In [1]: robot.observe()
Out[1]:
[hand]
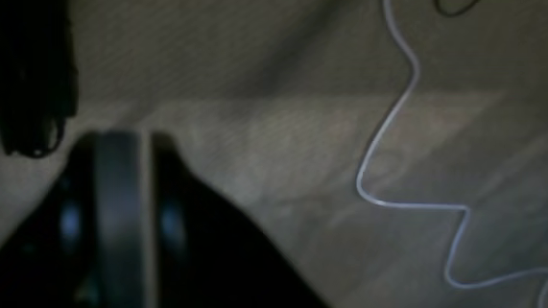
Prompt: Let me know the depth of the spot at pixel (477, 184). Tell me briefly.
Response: Roughly 37.8 in from the viewpoint.

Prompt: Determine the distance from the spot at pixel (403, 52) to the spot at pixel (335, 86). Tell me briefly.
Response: Somewhere around 3.7 in.

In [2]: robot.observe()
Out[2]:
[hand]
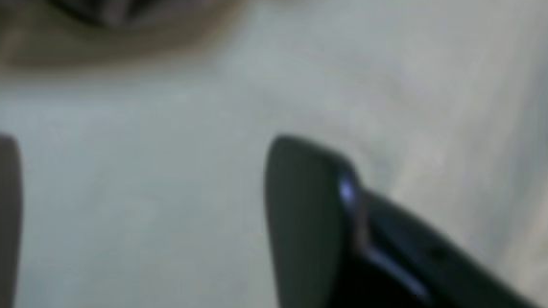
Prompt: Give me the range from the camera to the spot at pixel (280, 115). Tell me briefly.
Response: Estimated at 8.6 in.

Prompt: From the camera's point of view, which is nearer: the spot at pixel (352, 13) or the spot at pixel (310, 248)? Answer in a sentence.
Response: That would be the spot at pixel (310, 248).

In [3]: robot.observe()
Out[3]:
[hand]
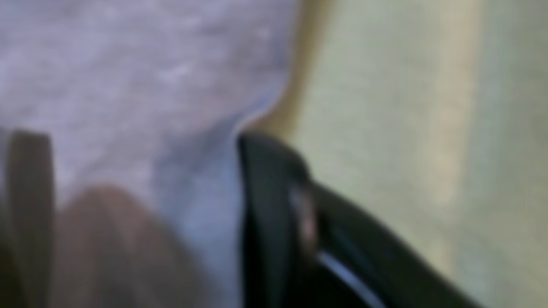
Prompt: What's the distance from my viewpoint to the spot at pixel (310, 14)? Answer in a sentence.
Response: It's 5.1 in away.

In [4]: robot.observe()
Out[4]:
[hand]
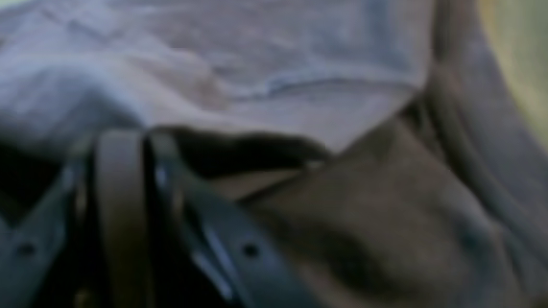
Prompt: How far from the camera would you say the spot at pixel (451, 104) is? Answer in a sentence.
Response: The camera is 9.4 in from the spot at pixel (451, 104).

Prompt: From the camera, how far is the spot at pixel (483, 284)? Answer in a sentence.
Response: It's about 7.9 in away.

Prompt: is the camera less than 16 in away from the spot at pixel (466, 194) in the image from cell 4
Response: yes

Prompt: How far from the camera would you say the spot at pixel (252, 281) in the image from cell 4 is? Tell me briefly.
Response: Depth: 3.0 in.

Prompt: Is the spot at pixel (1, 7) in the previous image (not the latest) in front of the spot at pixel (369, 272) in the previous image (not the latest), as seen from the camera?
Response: no

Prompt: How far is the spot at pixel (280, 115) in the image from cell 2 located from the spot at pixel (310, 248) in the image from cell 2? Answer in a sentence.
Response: I get 5.2 in.

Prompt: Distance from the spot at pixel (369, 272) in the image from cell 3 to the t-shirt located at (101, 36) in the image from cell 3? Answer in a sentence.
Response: I'd say 3.1 in.

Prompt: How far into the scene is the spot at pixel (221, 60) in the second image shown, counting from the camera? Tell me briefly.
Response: Approximately 8.5 in.

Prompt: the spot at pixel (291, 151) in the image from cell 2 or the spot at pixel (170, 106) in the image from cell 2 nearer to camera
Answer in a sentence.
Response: Pretty sure it's the spot at pixel (291, 151) in the image from cell 2.

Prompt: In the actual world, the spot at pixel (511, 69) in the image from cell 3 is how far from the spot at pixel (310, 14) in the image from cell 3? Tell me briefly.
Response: Straight line: 1.7 in.

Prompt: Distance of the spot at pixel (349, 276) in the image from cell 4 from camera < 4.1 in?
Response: no

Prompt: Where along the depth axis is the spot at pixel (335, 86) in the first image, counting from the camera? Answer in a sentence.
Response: That's 30.8 in.

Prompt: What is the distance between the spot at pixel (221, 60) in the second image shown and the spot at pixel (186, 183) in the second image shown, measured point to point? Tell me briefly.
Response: approx 2.0 in

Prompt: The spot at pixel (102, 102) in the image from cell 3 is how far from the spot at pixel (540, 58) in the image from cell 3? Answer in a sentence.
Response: The distance is about 3.6 in.

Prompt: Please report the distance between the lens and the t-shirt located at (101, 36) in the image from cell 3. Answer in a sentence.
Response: Its depth is about 4.7 in.

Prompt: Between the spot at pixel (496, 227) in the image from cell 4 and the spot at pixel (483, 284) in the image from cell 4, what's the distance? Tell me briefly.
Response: Estimated: 0.9 in.

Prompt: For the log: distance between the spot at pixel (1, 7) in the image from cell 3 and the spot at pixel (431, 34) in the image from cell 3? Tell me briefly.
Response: roughly 3.9 in

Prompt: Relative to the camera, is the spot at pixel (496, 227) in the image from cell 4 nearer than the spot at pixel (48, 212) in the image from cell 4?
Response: no

